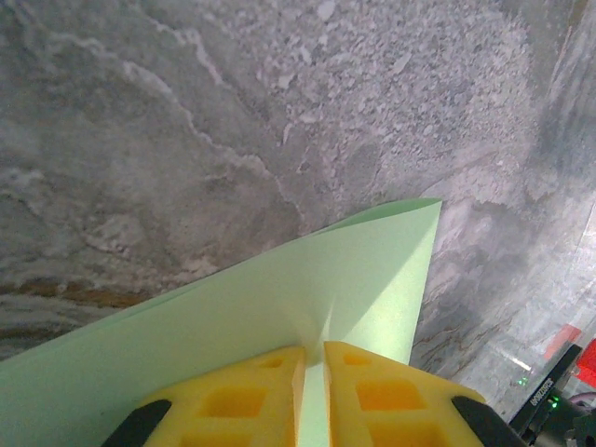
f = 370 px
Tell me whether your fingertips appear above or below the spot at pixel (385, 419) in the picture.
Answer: The fingertips appear above the spot at pixel (385, 419) in the picture.
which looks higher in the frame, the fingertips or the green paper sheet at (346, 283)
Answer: In the frame, the green paper sheet at (346, 283) appears higher than the fingertips.
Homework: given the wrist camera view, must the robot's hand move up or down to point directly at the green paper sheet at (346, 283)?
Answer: Needs to go up.
